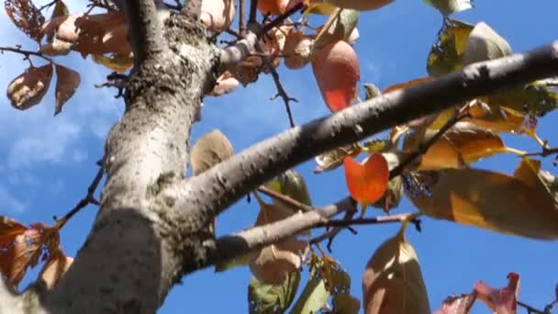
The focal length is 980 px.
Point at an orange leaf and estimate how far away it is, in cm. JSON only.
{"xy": [367, 178], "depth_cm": 92.3}
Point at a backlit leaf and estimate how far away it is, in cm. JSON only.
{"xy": [449, 48], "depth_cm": 114.7}
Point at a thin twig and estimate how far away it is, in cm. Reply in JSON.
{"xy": [365, 220], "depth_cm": 95.3}
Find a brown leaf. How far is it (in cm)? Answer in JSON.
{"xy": [458, 146], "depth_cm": 97.1}
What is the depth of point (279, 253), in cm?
114.9
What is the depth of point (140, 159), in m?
0.862
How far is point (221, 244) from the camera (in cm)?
84.9
